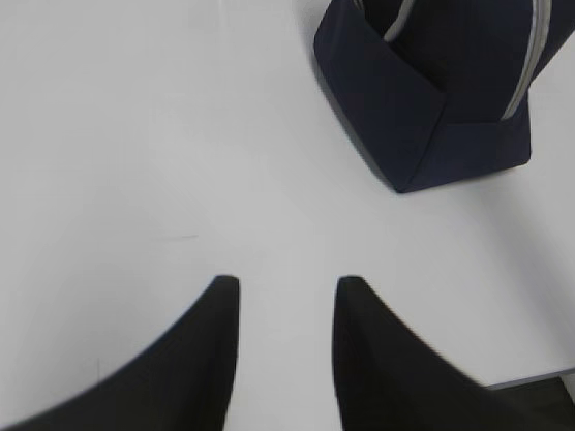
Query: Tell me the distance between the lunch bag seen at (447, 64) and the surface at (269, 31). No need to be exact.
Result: The estimated distance from the surface at (269, 31) to the lunch bag seen at (447, 64) is 287 millimeters.
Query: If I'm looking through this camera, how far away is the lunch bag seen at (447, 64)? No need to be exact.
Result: As far as I can tell, the lunch bag seen at (447, 64) is 373 millimeters from the camera.
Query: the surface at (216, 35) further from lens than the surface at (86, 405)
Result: Yep
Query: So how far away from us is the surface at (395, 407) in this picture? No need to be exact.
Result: From where the picture was taken, the surface at (395, 407) is about 70 millimeters away.
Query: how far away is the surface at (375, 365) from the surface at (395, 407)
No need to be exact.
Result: Between the surface at (395, 407) and the surface at (375, 365), the distance is 13 millimeters.
